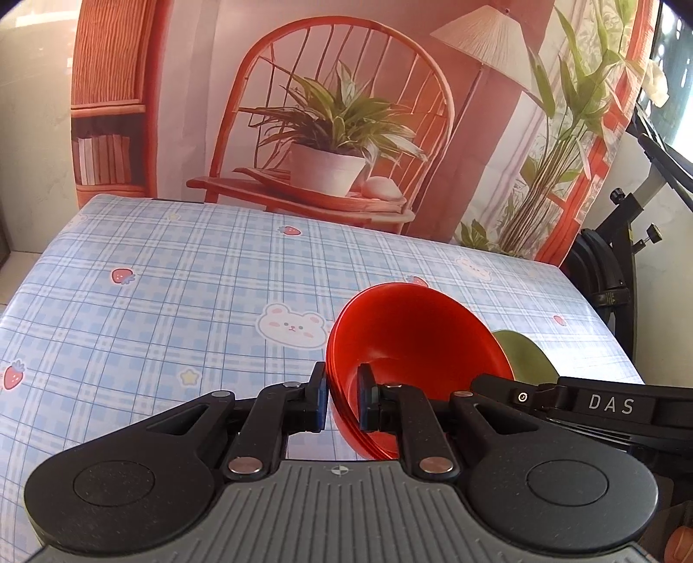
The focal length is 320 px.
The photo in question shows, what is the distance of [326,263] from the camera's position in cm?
39.5

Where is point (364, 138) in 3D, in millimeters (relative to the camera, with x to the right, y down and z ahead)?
(43, -277, 535)

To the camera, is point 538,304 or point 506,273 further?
point 506,273

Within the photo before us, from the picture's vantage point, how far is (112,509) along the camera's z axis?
38 millimetres

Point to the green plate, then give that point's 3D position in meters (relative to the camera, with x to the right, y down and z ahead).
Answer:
(524,355), at (0.195, 0.067, 0.300)

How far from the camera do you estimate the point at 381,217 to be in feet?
2.165

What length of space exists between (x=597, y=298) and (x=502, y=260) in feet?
1.546

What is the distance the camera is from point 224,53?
0.391 m

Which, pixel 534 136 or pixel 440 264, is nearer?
pixel 440 264

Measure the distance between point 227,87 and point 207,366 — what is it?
0.450 metres

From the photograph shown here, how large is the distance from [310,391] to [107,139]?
621 mm

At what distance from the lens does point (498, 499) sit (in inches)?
1.79

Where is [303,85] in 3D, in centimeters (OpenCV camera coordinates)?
(-6.1, -34.2, 45.4)

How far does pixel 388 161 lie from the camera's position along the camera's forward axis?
1.891ft

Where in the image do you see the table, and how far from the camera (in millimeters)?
[173, 277], 306 millimeters

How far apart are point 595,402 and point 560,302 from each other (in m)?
0.499

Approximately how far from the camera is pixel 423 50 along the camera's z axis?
423 millimetres

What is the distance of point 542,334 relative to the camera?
15.96 inches

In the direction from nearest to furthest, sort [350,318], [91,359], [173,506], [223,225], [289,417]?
[173,506] → [289,417] → [350,318] → [91,359] → [223,225]
